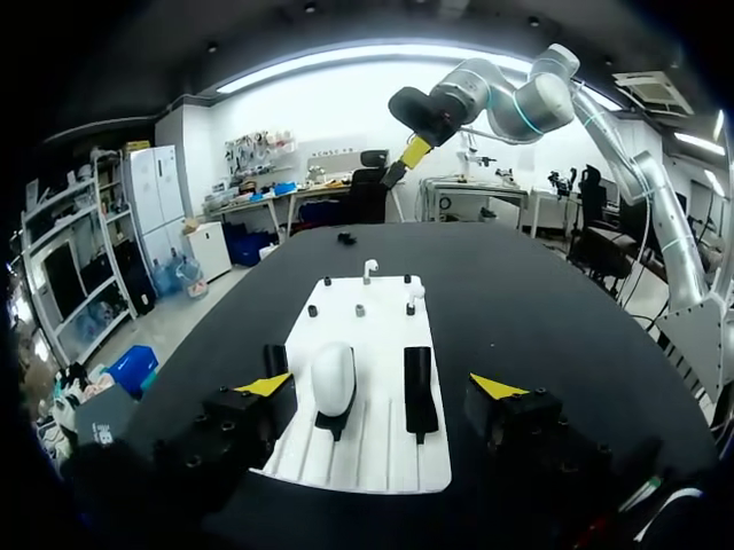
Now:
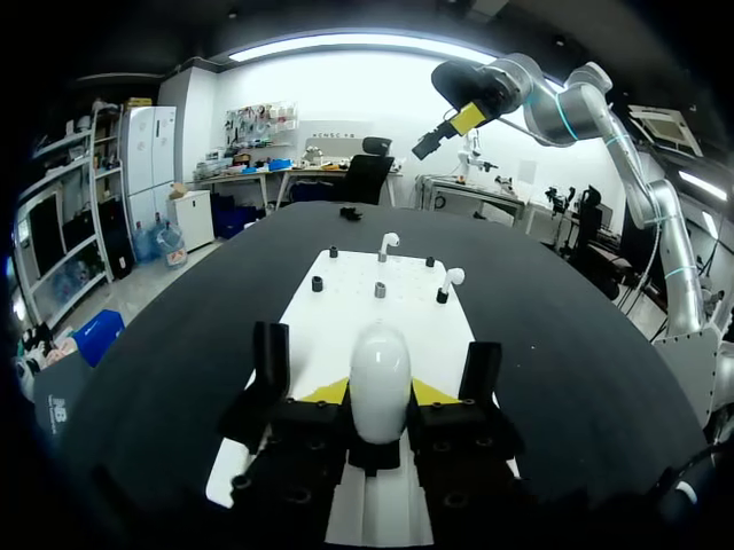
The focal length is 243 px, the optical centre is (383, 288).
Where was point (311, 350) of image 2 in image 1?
[306, 361]
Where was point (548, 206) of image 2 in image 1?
[553, 191]
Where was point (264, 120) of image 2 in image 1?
[263, 147]
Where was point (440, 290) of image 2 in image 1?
[408, 304]
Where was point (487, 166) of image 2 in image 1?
[486, 161]
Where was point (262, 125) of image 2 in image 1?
[261, 152]
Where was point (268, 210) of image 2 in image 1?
[280, 233]
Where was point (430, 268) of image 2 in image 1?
[408, 284]
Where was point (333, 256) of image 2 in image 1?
[327, 284]
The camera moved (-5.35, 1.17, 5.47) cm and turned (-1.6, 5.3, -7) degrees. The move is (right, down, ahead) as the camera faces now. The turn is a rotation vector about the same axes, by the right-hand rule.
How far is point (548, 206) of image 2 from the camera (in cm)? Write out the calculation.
In image 1: (553, 191)
Lens distortion: too large to triangulate
Depth by eye ~ 241.4 cm
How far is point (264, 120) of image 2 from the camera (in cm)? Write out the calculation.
In image 1: (263, 147)
Lens distortion: too large to triangulate
Depth by eye ~ 234.9 cm
